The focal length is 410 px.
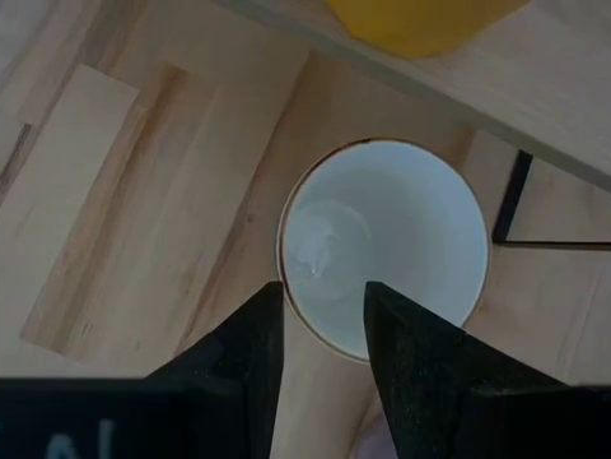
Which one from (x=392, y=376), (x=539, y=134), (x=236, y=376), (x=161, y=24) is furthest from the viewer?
(x=161, y=24)

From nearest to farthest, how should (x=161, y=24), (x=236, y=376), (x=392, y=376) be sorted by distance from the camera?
(x=236, y=376), (x=392, y=376), (x=161, y=24)

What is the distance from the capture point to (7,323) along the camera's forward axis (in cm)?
24.8

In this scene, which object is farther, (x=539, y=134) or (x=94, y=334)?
(x=94, y=334)

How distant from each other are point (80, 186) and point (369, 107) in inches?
8.17

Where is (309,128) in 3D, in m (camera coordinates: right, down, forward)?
(0.003, -0.072, 0.296)

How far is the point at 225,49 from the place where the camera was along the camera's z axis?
28.8cm

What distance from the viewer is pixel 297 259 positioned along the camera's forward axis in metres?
0.276

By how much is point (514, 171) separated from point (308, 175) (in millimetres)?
219

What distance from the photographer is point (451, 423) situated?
63mm

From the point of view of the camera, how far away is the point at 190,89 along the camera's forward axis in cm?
28.1

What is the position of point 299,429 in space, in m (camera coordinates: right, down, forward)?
(-0.004, 0.135, 0.277)

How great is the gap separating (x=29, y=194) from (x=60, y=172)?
0.023 meters

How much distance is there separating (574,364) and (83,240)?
0.371m

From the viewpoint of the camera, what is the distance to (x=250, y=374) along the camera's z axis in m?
0.060

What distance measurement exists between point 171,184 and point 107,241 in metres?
0.055

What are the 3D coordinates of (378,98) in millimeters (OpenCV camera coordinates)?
(54, -97, 308)

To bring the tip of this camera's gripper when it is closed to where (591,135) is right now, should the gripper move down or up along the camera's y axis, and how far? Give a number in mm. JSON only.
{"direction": "up", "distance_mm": 59}

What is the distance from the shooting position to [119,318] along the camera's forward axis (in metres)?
0.261

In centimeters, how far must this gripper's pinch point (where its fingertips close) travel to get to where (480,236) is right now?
10.0

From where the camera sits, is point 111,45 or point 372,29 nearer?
point 372,29

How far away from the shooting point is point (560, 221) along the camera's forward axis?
1.080 ft

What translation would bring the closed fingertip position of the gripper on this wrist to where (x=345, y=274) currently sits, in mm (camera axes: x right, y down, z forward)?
(20, 11, 174)

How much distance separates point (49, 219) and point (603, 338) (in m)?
0.418

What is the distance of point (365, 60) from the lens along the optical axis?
6.23 inches

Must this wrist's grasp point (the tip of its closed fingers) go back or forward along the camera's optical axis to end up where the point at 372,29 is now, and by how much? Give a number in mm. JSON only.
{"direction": "forward", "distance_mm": 32}
